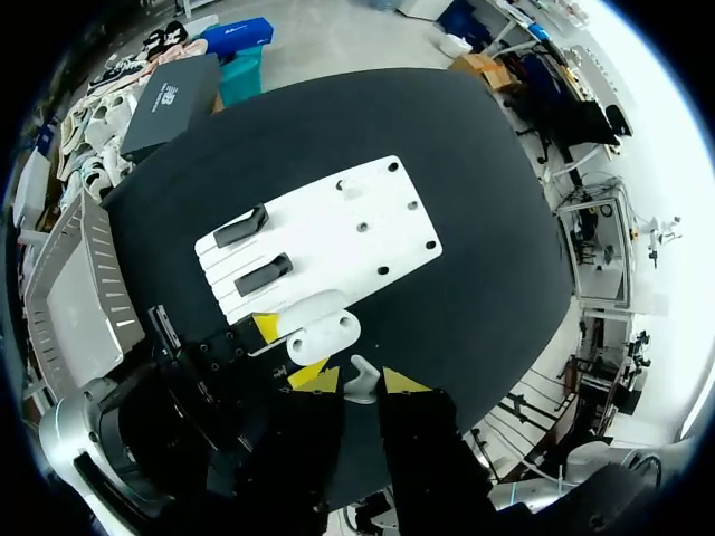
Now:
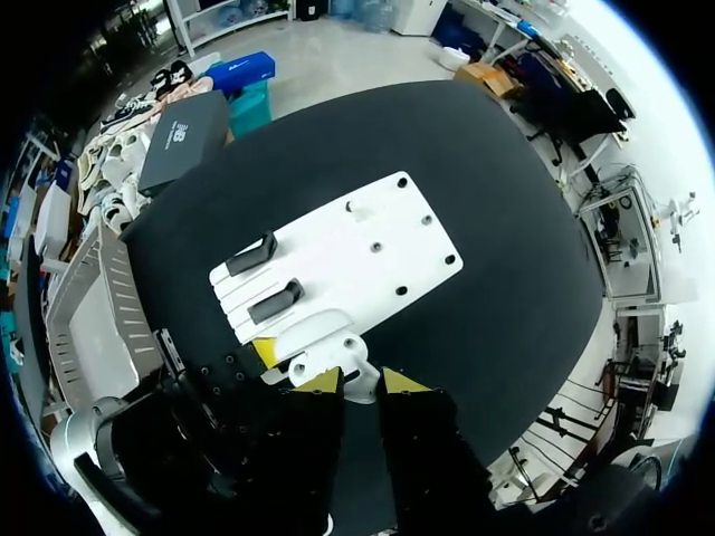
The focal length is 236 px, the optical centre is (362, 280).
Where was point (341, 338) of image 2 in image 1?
[338, 317]
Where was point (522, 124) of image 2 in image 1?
[513, 119]
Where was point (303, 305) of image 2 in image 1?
[288, 279]
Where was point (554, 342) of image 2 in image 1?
[522, 331]
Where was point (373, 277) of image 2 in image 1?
[357, 255]
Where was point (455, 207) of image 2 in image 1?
[440, 195]
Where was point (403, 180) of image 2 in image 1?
[394, 164]
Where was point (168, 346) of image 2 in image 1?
[163, 323]
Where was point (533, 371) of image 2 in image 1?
[500, 356]
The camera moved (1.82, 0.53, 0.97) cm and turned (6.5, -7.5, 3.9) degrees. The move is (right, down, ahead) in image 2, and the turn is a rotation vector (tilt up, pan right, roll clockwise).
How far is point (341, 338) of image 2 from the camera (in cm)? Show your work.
Match in image 1: (338, 317)
Lens distortion: small
Corrected for the turn = (338, 317) rotated by (-6.5, 7.5, -3.9) degrees = (372, 345)
Parallax in x = 372 - 341 = 31 px
Pixels from centre = 372 - 362 = 10 px
Depth = (focal length · move right - pixels from centre · move ahead) / parallax = (236 · 1.82 - 10 · 0.97) / 31 = (429.52 - 9.7) / 31 = 419.82 / 31 = 13.5 cm
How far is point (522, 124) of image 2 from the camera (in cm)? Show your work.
Match in image 1: (513, 119)
Lens distortion: too large to triangulate
Estimated depth ≈ 139.3 cm
